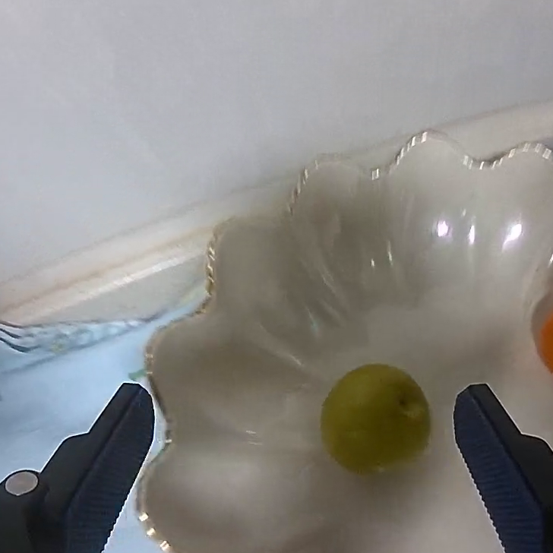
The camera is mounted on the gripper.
Give me the width of the green apple, please. (Unit: cm)
4.6

